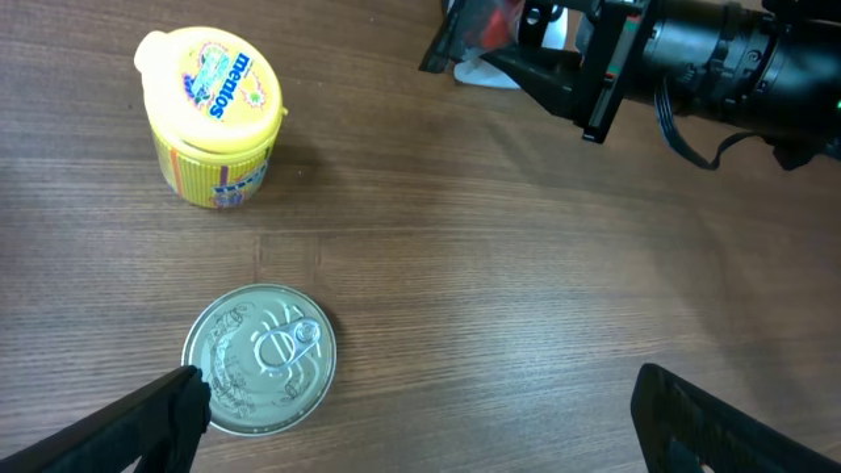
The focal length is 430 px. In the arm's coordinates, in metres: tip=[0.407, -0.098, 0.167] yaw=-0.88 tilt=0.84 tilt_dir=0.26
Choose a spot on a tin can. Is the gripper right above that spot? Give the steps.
Tin can: at (258, 360)
Going straight down, the gripper lands at: (301, 372)
Gap right in the picture ≈ -0.022 m
Gap up in the picture ≈ 0.005 m
Picture right, in the arm's axes = (cos(yaw), sin(yaw)) = (cos(-0.88), sin(-0.88)) = (0.637, -0.771)
Picture up, in the arm's axes = (-sin(yaw), cos(yaw)) = (0.771, 0.637)
Move = gap right · picture right + gap up · picture up = -0.022 · (0.637, -0.771) + 0.005 · (0.771, 0.637) = (-0.010, 0.020) m
Goal = tip + move = (0.407, -0.098) + (-0.010, 0.020) = (0.397, -0.078) m
Length of the move = √((-0.010)² + 0.020²) = 0.022 m
Lined up (within 0.02 m)? 0.022 ≥ 0.02, so no
